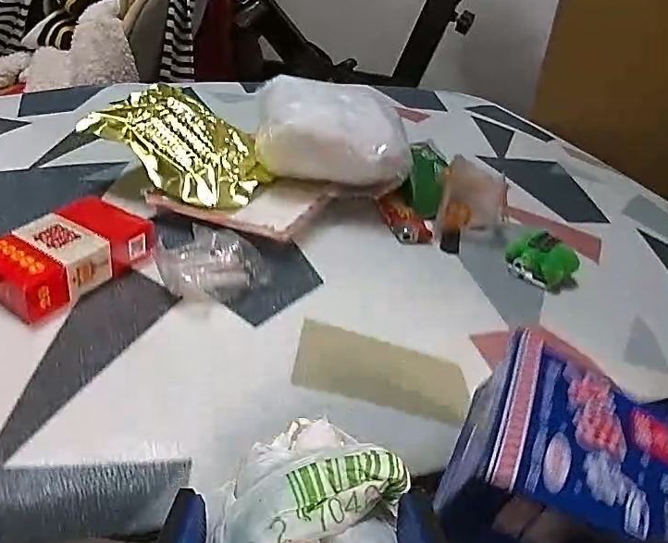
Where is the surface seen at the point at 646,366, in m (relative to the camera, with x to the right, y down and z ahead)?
(0.192, 0.052, 0.308)

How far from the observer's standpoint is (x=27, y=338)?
0.809 feet

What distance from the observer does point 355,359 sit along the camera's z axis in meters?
0.27

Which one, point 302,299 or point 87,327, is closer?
point 87,327

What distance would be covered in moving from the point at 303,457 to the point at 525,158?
0.55 m

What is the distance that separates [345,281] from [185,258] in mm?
96

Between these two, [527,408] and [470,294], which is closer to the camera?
[527,408]

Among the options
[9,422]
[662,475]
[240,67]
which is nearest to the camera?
[662,475]

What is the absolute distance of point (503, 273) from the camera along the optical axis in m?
0.37

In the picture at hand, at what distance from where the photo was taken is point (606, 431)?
18.3cm

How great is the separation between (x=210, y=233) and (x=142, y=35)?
0.61 metres

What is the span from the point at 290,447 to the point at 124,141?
298 millimetres

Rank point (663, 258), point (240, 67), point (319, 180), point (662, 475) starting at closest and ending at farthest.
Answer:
1. point (662, 475)
2. point (319, 180)
3. point (663, 258)
4. point (240, 67)

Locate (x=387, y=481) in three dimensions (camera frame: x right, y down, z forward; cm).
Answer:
(1.2, 4.6, 11.9)

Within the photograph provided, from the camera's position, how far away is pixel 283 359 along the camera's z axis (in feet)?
0.86

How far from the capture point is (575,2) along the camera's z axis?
73.1 cm

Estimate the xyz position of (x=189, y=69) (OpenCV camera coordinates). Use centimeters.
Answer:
(-23.3, -34.1, 88.6)

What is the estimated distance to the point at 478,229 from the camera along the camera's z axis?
41.4 centimetres

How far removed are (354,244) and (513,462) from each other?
22.3cm

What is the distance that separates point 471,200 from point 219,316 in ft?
0.65

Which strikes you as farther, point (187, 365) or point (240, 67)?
point (240, 67)

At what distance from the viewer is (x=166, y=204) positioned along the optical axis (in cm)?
34.9

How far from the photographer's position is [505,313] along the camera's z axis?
32.7 cm
